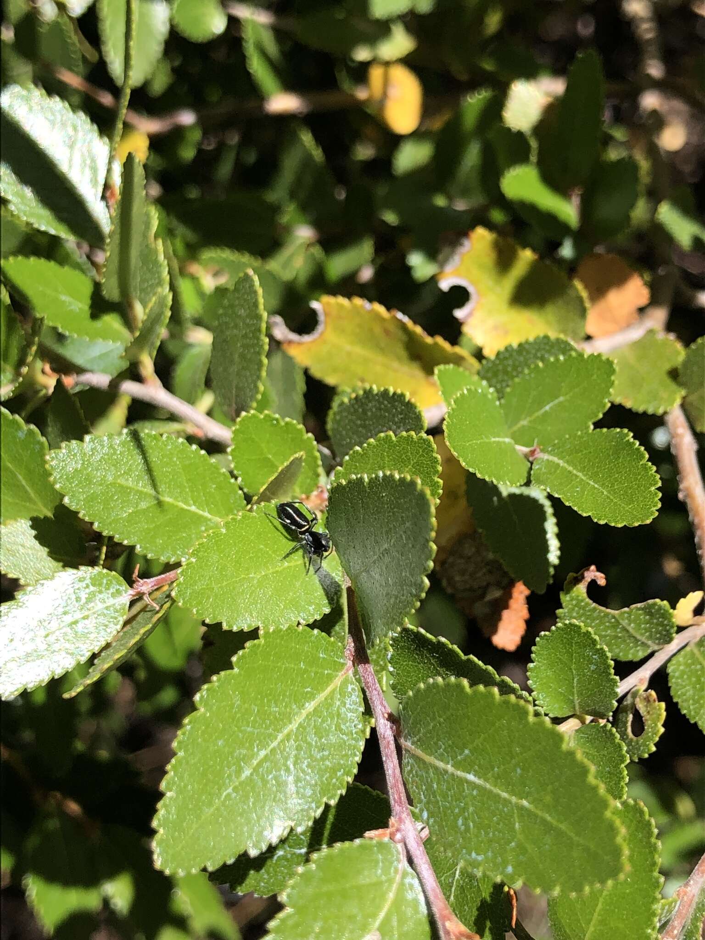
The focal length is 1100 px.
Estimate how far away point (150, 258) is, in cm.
11.6
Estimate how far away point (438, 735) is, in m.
0.10
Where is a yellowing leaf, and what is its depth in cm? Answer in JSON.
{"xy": [373, 349], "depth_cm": 13.4}
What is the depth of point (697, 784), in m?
0.18
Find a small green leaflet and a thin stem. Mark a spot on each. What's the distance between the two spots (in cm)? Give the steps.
Small green leaflet: at (260, 752), depth ≈ 9.5 cm
Thin stem: at (159, 402), depth ≈ 12.2 cm
Offset in the image plane ≈ 3.5 cm
Depth offset = 12.2 - 9.5 = 2.7 cm
Straight-line distance = sqrt(offset in the image plane^2 + depth offset^2) = sqrt(3.5^2 + 2.7^2) = 4.4 cm
